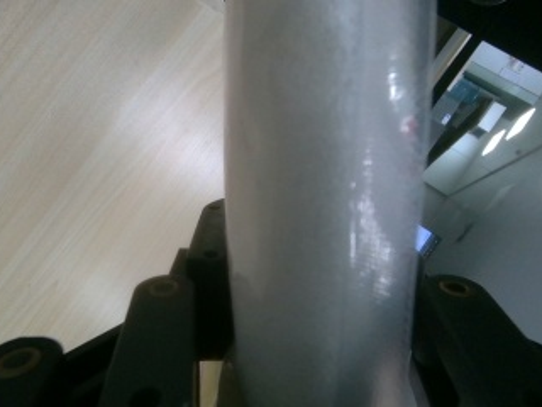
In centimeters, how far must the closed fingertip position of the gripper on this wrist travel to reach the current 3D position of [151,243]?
35.9

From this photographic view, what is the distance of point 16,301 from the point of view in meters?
0.275

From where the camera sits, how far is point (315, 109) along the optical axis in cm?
6.1

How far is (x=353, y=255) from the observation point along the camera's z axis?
0.065m

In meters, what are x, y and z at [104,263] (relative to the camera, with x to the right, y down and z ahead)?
(-0.169, 0.061, 0.363)

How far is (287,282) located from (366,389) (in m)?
0.026

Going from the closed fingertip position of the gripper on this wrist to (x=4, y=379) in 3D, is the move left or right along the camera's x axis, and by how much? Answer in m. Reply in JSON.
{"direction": "left", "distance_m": 0.042}

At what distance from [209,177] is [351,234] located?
414mm

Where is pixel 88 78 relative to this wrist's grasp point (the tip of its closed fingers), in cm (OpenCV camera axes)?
(-10.7, -7.8, 9.2)

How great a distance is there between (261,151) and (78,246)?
293 mm

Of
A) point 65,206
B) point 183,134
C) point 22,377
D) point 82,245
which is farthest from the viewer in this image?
point 183,134

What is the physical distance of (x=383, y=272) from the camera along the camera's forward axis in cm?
6.8

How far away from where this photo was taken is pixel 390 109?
2.51 inches

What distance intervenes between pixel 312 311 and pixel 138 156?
267mm

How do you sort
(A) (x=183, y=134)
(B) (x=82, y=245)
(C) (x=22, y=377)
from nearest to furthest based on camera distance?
(C) (x=22, y=377)
(B) (x=82, y=245)
(A) (x=183, y=134)

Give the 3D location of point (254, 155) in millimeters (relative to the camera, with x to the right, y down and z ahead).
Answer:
(-3, -9, 66)

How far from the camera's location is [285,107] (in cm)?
6.2

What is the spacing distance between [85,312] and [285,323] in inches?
16.14

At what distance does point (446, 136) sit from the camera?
1740 mm

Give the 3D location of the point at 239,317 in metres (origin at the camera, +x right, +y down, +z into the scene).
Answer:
(-0.006, 0.023, 0.073)

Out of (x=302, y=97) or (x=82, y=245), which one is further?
(x=82, y=245)

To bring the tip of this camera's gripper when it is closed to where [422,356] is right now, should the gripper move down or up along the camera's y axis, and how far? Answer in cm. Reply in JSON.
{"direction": "down", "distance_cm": 2.3}

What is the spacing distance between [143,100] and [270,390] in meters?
0.238

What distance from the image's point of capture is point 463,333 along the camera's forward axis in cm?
6.2

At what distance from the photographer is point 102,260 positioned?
35.7cm

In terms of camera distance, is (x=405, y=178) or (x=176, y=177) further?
(x=176, y=177)
